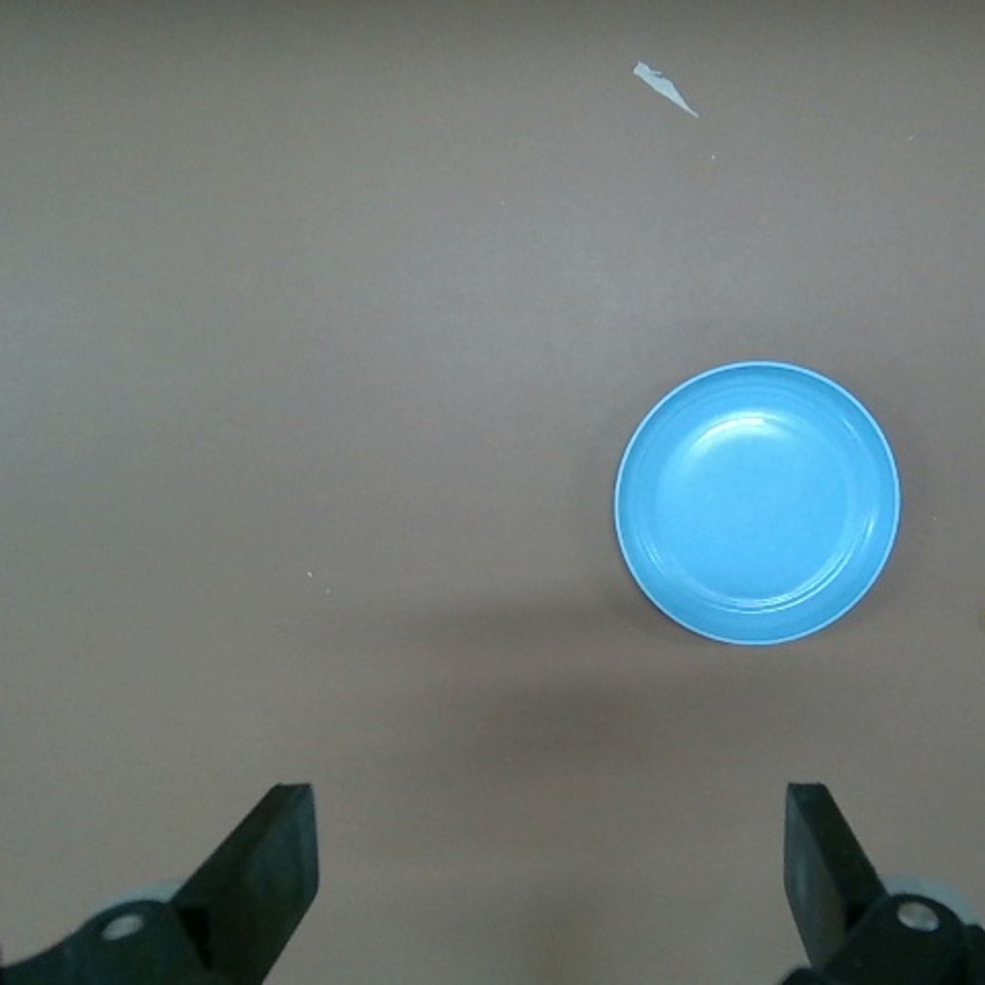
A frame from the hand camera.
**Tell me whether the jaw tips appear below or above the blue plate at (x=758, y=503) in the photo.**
The jaw tips appear below the blue plate at (x=758, y=503) in the photo.

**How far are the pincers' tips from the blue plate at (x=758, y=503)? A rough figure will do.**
From the fingertips, the distance to the blue plate at (x=758, y=503) comes to 42 cm.

